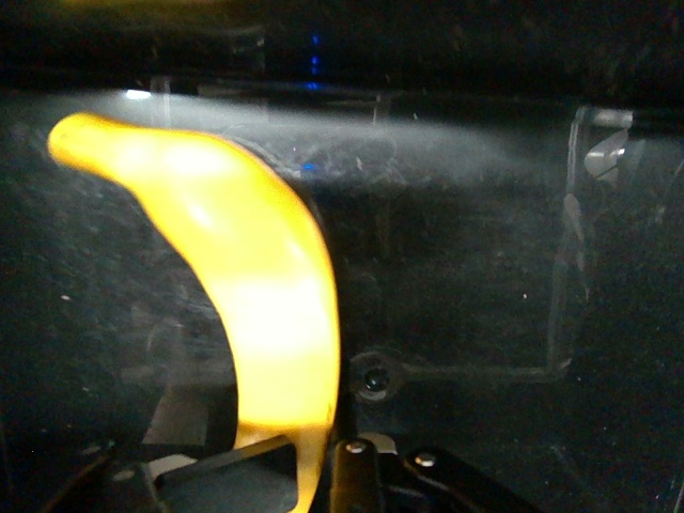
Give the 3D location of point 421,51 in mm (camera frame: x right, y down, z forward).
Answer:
(22, -60, 119)

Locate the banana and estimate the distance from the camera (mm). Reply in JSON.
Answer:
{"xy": [258, 310], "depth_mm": 127}

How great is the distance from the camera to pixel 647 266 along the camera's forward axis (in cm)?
16.0

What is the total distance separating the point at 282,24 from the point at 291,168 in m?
0.046

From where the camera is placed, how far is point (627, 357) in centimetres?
17.1

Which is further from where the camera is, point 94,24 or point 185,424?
point 185,424

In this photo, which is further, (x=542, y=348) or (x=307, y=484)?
(x=542, y=348)

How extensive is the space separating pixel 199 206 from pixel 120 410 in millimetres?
102

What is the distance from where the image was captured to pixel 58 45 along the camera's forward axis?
118 mm

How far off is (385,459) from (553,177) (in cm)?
11.2

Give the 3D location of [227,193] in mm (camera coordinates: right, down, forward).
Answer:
(-34, -19, 120)

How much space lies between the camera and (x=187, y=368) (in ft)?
0.532

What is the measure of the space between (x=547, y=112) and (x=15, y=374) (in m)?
0.220

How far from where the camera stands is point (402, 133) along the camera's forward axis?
0.463 feet

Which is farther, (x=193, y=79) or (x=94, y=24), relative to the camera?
(x=193, y=79)

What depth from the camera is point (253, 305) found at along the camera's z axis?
127mm

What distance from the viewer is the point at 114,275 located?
0.493 ft

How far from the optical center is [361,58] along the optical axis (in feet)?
0.403
